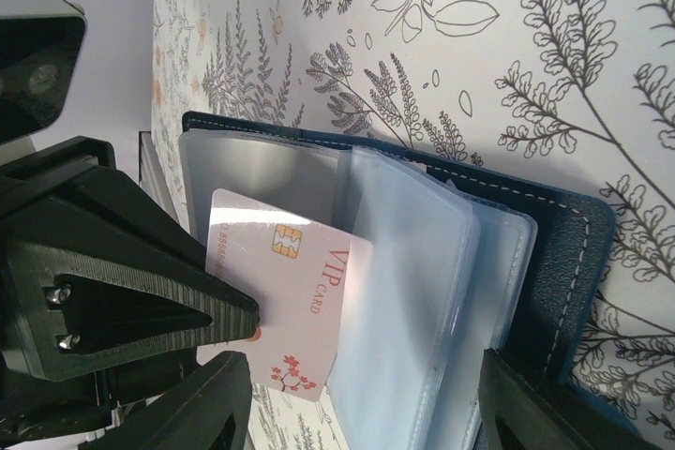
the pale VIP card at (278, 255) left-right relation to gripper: left
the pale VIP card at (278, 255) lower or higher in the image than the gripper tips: higher
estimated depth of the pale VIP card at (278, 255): 13.6 cm
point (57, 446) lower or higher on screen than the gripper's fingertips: lower
